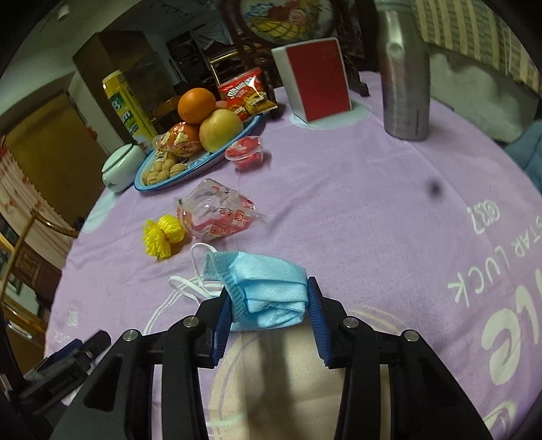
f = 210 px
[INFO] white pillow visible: No
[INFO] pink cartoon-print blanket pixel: Not in this picture
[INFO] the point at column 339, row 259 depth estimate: 0.161 m
